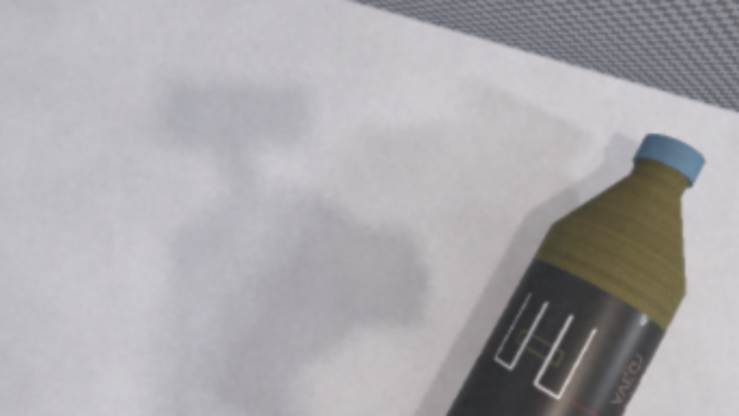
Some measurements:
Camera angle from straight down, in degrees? 6 degrees
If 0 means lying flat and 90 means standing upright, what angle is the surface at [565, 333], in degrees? 21 degrees
